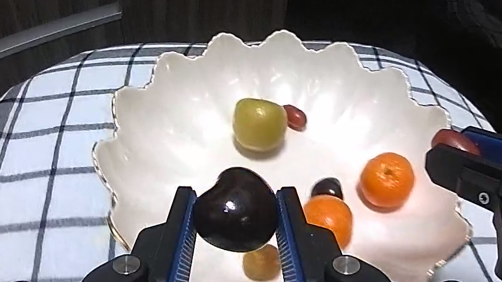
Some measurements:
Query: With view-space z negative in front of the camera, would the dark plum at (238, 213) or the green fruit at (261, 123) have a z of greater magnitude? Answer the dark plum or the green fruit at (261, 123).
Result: the green fruit
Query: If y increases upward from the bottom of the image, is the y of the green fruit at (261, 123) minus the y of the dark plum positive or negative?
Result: positive
